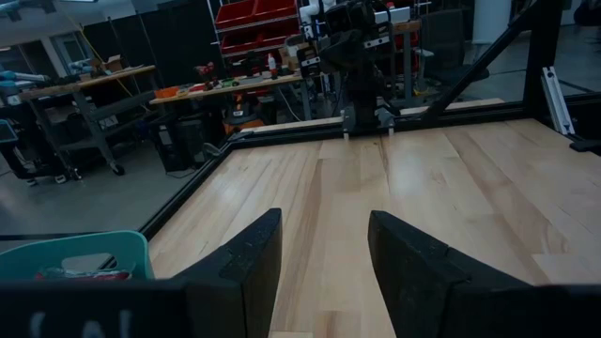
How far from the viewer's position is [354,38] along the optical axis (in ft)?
1.694

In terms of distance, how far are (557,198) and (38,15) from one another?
5.352 metres

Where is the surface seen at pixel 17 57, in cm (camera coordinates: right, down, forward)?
(-361.4, -144.6, 382.0)

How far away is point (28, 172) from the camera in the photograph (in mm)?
3366

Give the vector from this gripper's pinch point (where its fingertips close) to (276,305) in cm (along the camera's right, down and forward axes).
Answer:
(-3.8, 12.6, 22.0)

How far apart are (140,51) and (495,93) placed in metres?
4.006

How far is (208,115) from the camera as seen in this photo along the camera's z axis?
289.7 centimetres

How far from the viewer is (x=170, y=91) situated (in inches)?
117.82

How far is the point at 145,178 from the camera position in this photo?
9.958 feet

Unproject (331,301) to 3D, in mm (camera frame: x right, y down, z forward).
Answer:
(31, 138, 322)

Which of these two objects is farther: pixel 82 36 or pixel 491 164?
pixel 82 36

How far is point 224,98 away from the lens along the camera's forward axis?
2969mm

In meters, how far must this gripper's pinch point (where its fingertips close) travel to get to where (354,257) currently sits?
0.286

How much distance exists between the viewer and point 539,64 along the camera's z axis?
2.042ft

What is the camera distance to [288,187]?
0.571 meters

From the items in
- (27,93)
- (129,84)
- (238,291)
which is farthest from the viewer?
(129,84)

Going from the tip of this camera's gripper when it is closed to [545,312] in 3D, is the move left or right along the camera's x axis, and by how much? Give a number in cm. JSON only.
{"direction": "right", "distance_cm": 2.2}

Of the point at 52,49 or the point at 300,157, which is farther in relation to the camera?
the point at 52,49

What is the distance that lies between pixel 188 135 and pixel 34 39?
2.862m

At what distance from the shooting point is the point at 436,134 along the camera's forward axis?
0.677m

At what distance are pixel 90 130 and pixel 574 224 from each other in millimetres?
3846

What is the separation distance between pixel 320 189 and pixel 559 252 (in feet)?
1.099

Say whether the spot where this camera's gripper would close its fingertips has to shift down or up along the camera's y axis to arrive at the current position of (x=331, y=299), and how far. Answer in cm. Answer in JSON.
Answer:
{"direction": "down", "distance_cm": 11.8}

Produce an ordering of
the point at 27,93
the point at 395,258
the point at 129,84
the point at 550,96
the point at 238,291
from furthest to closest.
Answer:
the point at 129,84
the point at 27,93
the point at 550,96
the point at 395,258
the point at 238,291

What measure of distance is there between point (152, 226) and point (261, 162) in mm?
275

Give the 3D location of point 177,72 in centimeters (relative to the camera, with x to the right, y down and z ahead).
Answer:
(-158.9, -126.3, 385.5)

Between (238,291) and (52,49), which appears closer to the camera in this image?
(238,291)
